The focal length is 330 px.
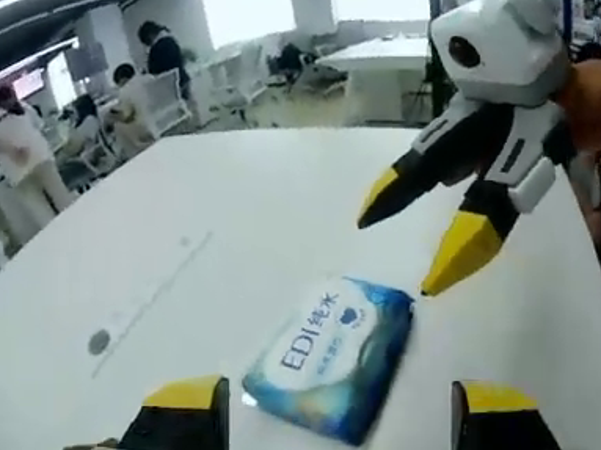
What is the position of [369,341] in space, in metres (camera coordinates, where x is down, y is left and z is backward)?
(0.088, -0.051, -0.238)

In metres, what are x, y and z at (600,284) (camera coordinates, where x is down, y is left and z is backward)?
(0.067, -0.360, -0.276)

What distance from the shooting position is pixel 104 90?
3.12 m

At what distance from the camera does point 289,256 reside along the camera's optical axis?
1.436ft

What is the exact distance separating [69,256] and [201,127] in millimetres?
2995

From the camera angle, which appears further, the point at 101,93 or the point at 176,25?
the point at 176,25

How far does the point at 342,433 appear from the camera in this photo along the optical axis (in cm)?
20.8

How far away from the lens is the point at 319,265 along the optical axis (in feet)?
1.35

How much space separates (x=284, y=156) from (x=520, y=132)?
0.59 meters

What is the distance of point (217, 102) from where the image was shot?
3550mm

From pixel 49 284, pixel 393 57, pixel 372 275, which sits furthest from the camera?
pixel 393 57

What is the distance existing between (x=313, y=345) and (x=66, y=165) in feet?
9.62

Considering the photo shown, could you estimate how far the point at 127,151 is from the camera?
9.581 ft

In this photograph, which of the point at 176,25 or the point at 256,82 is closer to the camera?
the point at 256,82

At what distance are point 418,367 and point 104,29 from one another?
707.6cm

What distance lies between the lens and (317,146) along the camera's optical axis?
732 millimetres

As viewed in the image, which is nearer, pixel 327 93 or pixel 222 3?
pixel 327 93

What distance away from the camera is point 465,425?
0.07 m

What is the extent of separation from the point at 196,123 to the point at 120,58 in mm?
3705

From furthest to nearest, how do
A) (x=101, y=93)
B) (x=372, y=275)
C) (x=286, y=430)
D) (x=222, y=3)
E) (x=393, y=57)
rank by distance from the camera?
(x=222, y=3) → (x=101, y=93) → (x=393, y=57) → (x=372, y=275) → (x=286, y=430)

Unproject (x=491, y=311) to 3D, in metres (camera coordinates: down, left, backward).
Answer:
(0.089, -0.199, -0.299)

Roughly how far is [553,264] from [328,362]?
12.27 inches

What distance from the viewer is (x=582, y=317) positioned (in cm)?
25.3
